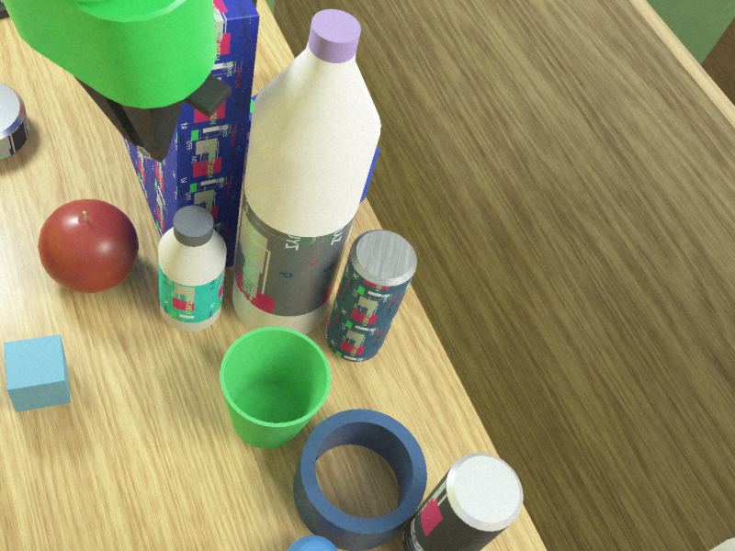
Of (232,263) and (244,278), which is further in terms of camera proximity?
(232,263)

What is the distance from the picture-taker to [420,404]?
0.702 meters

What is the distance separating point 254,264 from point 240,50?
6.86 inches

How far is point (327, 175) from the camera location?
0.530 meters

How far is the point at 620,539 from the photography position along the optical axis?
3.481ft

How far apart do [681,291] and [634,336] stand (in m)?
0.104

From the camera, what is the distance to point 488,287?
4.006ft

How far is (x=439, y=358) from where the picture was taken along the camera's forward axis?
2.401 ft

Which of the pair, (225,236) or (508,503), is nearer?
(508,503)

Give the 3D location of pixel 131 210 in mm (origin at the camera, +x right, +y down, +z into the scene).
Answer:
(-222, -61, 755)

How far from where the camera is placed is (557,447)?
3.772ft

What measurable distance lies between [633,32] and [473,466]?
52.3 cm

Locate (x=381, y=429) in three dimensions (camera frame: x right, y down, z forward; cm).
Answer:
(1.1, 12.2, 63.5)

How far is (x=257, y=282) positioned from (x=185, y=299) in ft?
0.203

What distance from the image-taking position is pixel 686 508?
3.043 feet

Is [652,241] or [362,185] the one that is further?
[652,241]

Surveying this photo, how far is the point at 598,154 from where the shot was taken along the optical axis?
92.3 cm
